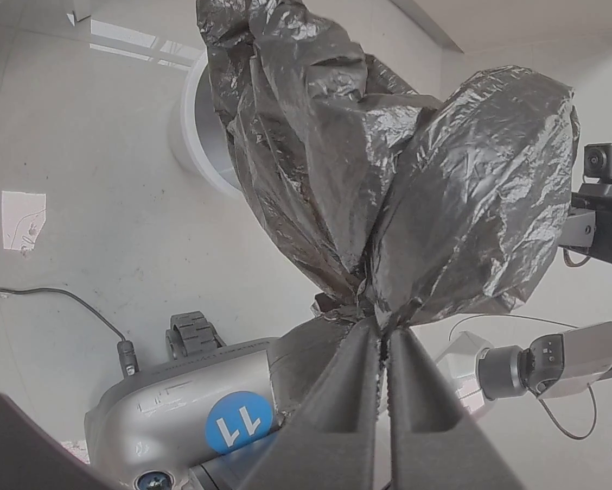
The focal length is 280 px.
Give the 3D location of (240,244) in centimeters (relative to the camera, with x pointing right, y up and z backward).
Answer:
(-13.7, -0.2, -60.8)

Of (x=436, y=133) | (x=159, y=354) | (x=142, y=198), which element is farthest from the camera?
(x=159, y=354)

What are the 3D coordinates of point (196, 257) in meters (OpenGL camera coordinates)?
(-0.213, -0.028, -0.556)

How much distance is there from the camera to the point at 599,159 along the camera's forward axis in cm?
13.5

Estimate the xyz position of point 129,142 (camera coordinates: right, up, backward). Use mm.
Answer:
(-308, 154, -434)

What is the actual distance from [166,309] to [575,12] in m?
1.29

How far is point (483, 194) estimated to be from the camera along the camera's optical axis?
64 millimetres

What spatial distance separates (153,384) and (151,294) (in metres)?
0.22

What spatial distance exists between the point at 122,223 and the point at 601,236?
2.038 ft

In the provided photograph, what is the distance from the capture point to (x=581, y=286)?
661 millimetres

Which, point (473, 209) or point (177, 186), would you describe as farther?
point (177, 186)

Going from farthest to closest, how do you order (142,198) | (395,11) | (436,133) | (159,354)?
(395,11) > (159,354) > (142,198) > (436,133)

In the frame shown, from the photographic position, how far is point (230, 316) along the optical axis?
0.63 m

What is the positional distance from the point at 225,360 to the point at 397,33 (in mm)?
1019

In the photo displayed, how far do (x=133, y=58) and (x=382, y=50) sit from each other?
2.293ft

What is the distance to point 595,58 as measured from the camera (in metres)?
0.45

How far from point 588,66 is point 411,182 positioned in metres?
1.10

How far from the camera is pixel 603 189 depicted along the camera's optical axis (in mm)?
135

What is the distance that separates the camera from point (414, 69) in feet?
2.74

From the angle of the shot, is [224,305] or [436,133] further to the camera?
[224,305]

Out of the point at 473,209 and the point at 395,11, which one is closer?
the point at 473,209

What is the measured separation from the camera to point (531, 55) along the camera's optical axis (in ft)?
2.05

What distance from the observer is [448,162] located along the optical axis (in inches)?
2.50
